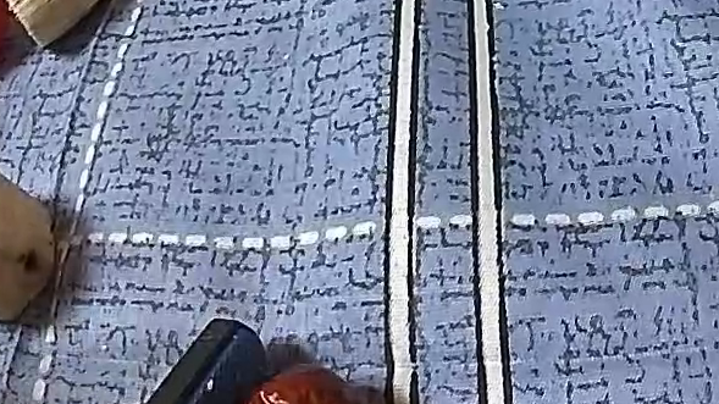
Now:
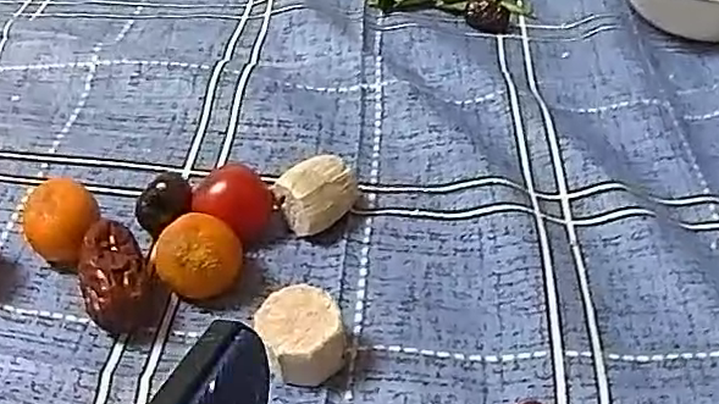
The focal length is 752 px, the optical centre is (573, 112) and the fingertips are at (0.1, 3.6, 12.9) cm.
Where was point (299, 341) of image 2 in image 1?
out of view
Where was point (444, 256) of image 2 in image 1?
[241, 37]
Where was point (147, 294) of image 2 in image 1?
out of view
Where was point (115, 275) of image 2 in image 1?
out of view
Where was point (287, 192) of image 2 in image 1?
out of view
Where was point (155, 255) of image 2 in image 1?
out of view
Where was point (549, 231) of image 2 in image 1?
out of view
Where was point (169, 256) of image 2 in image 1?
out of view
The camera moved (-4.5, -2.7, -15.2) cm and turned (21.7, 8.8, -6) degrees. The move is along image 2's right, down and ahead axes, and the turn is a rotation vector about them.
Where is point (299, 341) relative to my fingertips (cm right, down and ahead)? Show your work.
Same point in image 1: out of view, so can't triangulate
Depth ≈ 21.7 cm
Right of the camera ≈ -8.6 cm
Down from the camera ≈ 7.2 cm
From the fingertips = (right, down, depth) - fingertips = (-8.6, 7.2, 21.7) - (0.1, 3.6, 12.9) = (-8.7, 3.6, 8.8) cm
Between the fingers? no
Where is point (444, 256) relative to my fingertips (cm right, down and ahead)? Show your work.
Same point in image 1: (241, 37)
Lens distortion: large, but it has little effect on this depth
With the camera's turn undone = (241, 37) rotated by (-21.7, -8.8, 6) degrees = (74, 288)
Disparity in x = 74 - 444 = -370 px
Pixels from centre = 74 - 573 = -499 px
Depth = (focal length · move right - pixels from centre · move ahead) / disparity = (752 · (-4.5) - (-499) · (-15.2)) / (-370) = (-3384 - 7584.8) / (-370) = -10968.8 / (-370) = 29.6 cm
Right of the camera ≈ -5.2 cm
Down from the camera ≈ 5.9 cm
From the fingertips = (right, down, depth) - fingertips = (-5.2, 5.9, 29.6) - (0.1, 3.6, 12.9) = (-5.3, 2.3, 16.7) cm
Between the fingers? no
